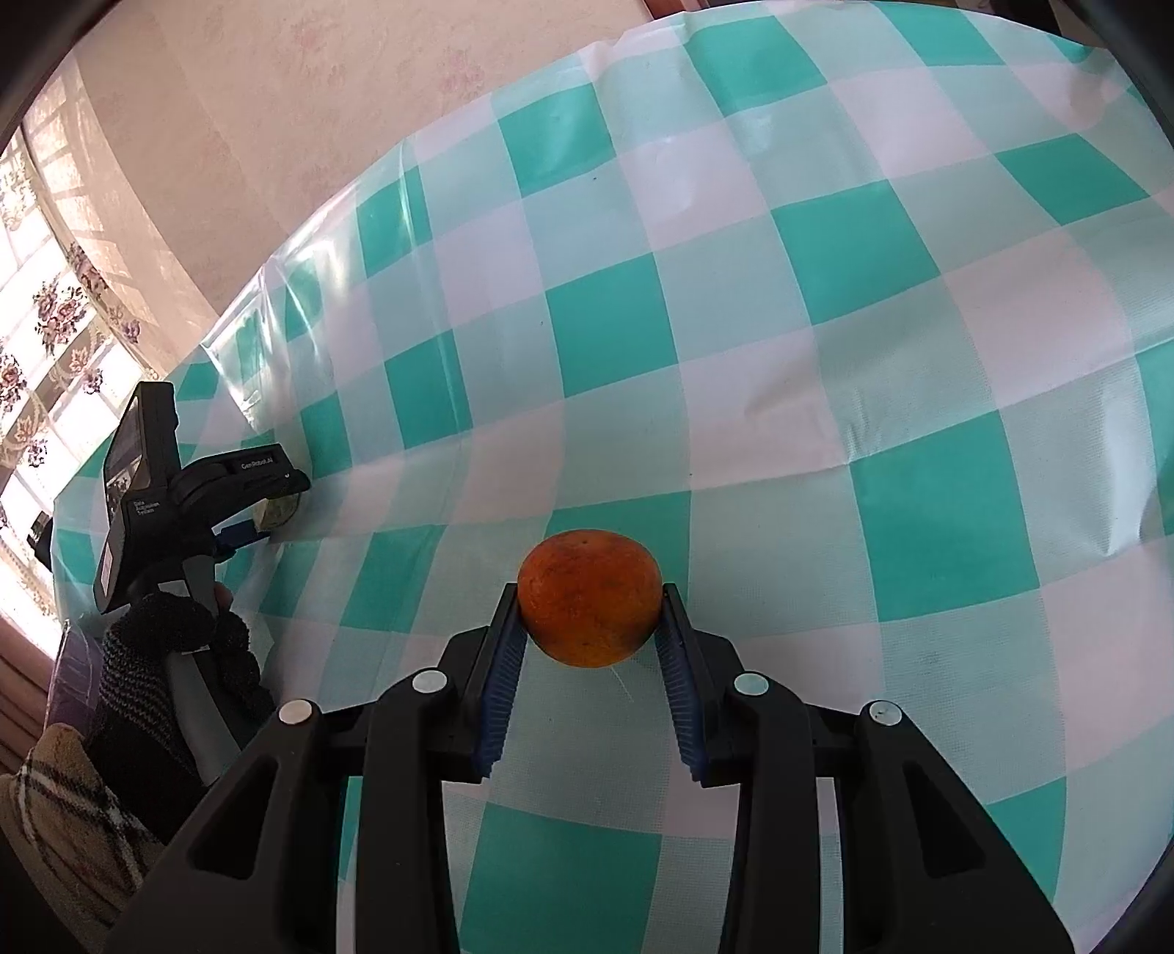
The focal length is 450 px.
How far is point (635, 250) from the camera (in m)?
0.18
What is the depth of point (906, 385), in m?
0.12
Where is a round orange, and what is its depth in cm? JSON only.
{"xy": [588, 588], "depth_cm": 10.3}
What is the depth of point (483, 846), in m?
0.10
